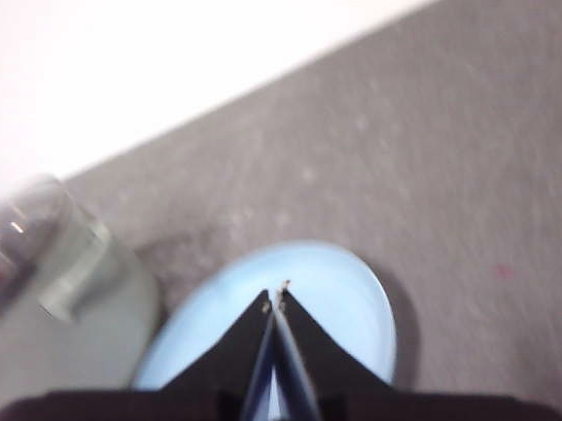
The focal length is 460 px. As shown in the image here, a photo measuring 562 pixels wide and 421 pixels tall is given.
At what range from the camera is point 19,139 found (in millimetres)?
956

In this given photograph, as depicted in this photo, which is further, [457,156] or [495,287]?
[457,156]

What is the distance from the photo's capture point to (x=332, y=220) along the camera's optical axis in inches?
16.59

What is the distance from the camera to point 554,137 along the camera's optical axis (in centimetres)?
35.8

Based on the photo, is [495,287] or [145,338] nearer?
[495,287]

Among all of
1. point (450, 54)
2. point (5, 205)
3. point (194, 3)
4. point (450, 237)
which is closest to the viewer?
point (450, 237)

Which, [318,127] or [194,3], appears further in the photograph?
[194,3]

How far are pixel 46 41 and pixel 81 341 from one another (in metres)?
0.674

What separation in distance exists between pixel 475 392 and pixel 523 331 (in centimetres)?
4.5

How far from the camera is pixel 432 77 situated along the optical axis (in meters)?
0.525

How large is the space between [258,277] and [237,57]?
0.510 meters

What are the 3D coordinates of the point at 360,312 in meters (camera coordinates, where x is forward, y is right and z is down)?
(0.322, 0.055, 0.071)

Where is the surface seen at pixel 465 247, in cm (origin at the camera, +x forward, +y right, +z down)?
(32.4, 12.8, 2.6)

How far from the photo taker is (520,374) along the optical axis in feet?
0.805

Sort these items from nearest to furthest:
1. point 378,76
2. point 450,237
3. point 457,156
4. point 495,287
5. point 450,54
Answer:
point 495,287, point 450,237, point 457,156, point 450,54, point 378,76

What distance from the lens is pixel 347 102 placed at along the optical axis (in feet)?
1.933

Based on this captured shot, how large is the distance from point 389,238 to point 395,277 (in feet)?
0.136

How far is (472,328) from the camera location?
277mm

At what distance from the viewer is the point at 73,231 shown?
34.6cm

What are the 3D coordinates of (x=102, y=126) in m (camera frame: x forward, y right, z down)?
(0.912, -0.351, -0.166)

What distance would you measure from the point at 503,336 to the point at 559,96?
0.767ft

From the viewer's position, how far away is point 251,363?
8.7 cm

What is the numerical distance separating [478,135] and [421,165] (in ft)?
0.174
